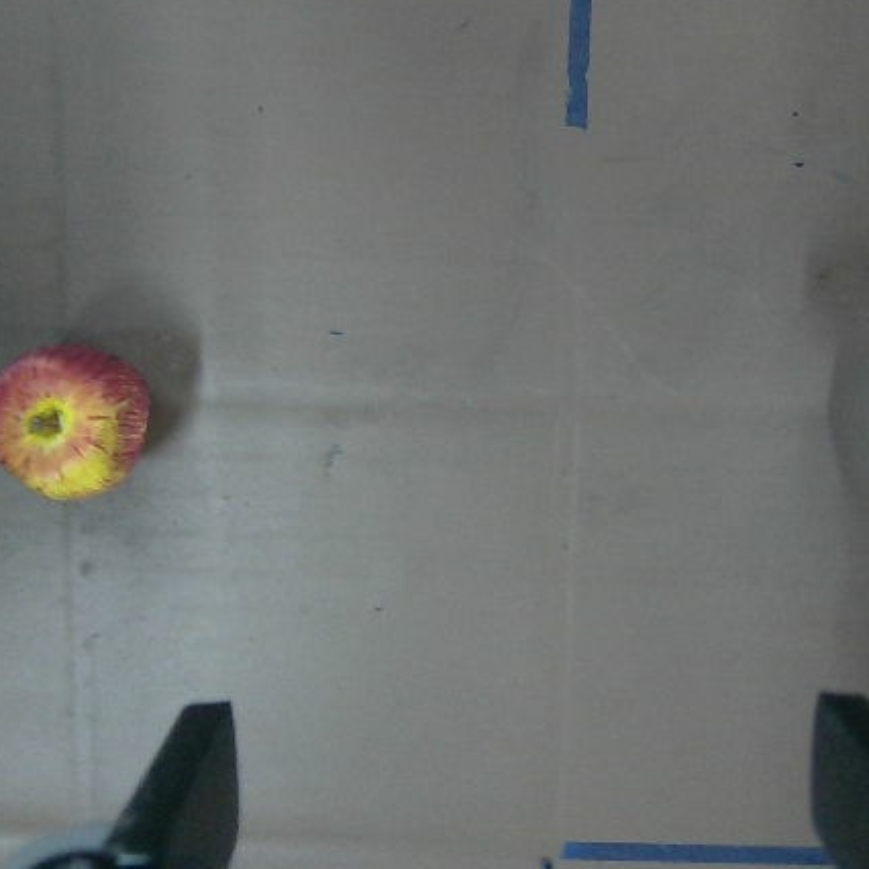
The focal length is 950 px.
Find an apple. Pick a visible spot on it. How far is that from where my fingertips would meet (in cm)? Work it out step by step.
Where the fingertips would meet: at (518, 721), depth ≈ 16.0 cm
Apple: at (66, 411), depth ≈ 40.8 cm
Ahead = object depth - fingertip depth = 40.8 - 16.0 = 24.8 cm
Right of the fingertips ≈ -17.6 cm
Down from the fingertips ≈ -4.4 cm
Distance = sqrt(ahead^2 + right^2 + down^2) = sqrt(24.8^2 + (-17.6)^2 + (-4.4)^2) = 30.7 cm
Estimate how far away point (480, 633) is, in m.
0.483
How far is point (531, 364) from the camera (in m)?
0.468
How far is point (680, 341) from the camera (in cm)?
46.7
